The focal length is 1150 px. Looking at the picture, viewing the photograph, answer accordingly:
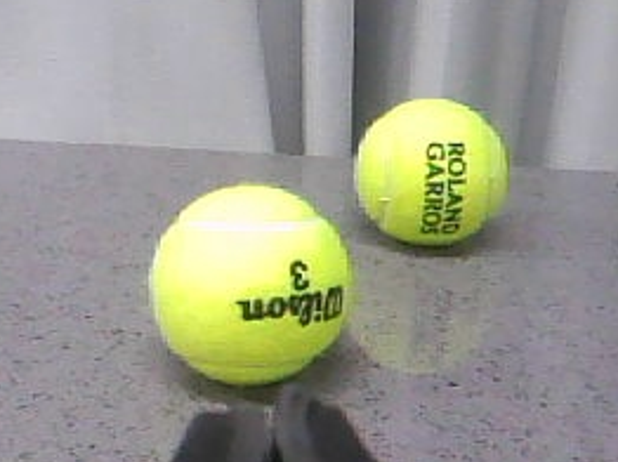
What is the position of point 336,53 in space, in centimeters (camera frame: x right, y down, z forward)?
(1.5, -10.0, 64.6)

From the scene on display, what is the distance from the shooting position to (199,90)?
65.8cm

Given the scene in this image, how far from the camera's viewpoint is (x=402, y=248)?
536mm

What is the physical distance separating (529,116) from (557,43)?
46 millimetres

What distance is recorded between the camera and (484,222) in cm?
53.3

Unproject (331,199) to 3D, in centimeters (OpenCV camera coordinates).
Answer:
(1.2, -1.7, 60.0)

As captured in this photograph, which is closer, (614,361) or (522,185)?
(614,361)

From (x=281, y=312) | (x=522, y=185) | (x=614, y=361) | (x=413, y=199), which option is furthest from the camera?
(x=522, y=185)

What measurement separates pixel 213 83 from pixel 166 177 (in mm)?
69

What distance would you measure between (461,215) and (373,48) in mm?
180

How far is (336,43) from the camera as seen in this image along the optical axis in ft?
2.114

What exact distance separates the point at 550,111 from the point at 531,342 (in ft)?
0.838

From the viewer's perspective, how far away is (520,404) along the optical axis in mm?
401

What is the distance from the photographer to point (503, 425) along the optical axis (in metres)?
0.387

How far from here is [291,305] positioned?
37.2 cm

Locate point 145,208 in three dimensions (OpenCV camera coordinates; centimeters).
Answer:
(-8.2, -1.1, 57.3)

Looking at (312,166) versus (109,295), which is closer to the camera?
(109,295)

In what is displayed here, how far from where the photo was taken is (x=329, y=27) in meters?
0.640

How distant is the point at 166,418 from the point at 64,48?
0.330 metres

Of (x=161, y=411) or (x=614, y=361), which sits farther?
(x=614, y=361)

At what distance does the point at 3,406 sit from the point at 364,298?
6.37 inches

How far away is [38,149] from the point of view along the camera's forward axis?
0.661 m

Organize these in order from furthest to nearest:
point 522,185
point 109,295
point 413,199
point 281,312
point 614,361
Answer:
point 522,185, point 413,199, point 109,295, point 614,361, point 281,312
